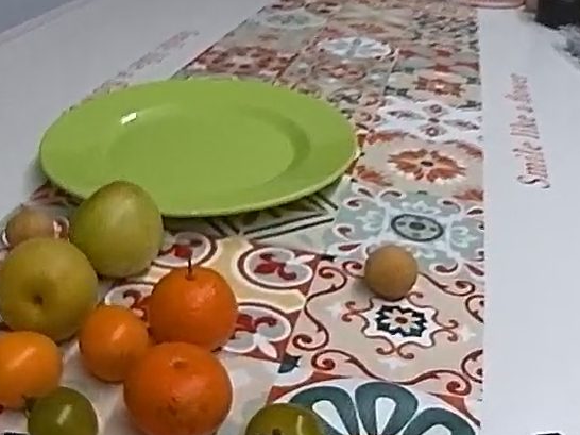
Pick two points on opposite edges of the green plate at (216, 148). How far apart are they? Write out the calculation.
Actual size ~ 21.8 cm
Edge pixels: (40, 147), (356, 147)
Apparent size = 356 - 40 = 316 px
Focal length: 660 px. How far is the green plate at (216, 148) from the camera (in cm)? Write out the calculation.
Depth = focal length * actual size / apparent size = 660 * 21.8 / 316 = 45.5 cm
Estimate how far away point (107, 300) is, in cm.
32.6
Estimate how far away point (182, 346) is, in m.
0.25
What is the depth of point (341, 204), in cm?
41.5
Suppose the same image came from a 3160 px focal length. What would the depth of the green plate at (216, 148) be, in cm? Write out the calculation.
Depth = focal length * actual size / apparent size = 3160 * 21.8 / 316 = 218.0 cm
